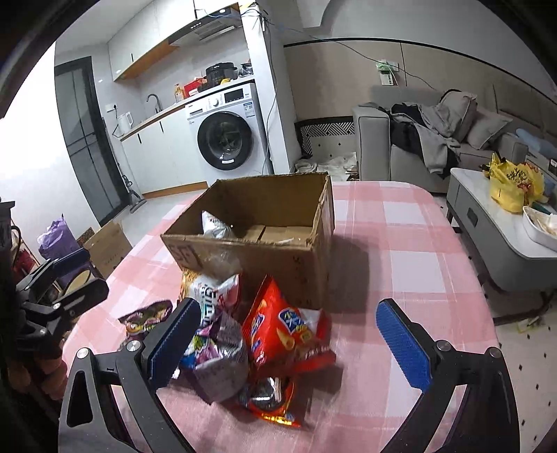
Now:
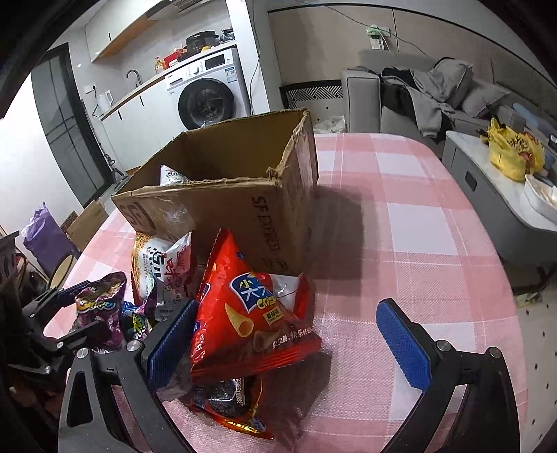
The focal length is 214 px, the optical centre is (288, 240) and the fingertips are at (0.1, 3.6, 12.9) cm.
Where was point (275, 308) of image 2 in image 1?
[306, 332]
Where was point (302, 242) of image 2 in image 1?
[323, 286]
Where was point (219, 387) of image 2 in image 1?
[261, 389]
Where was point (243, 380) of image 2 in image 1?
[280, 383]
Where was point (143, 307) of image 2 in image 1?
[208, 331]
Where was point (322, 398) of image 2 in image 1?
[335, 399]
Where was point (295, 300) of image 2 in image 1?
[317, 327]
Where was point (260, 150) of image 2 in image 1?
[289, 206]
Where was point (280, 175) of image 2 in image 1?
[313, 242]
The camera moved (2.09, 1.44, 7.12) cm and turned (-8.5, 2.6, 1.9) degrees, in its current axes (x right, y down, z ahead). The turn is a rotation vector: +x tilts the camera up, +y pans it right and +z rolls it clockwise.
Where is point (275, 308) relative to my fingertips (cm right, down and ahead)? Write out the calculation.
In image 1: (306, 332)
Lens distortion: too large to triangulate
Estimated depth ≈ 13.7 cm
Right of the camera ≈ -0.9 cm
Down from the camera ≈ 4.5 cm
From the fingertips = (right, down, depth) - fingertips = (-0.9, 4.5, 13.7) - (0.1, 3.6, 12.9) = (-1.0, 0.9, 0.8) cm
Between the fingers? maybe
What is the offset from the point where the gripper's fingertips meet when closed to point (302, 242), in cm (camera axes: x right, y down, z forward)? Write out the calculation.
In image 1: (323, 286)
Lens distortion: too large to triangulate
Estimated depth ≈ 21.4 cm
Right of the camera = (x - centre x) · depth / focal length = (302 - 288) · 21.4 / 214 = 1.4 cm
Down from the camera = (y - centre y) · depth / focal length = (242 - 240) · 21.4 / 214 = 0.2 cm
From the fingertips = (right, down, depth) - fingertips = (1.4, 0.2, 21.4) - (0.1, 3.6, 12.9) = (1.3, -3.4, 8.5) cm
Between the fingers? no
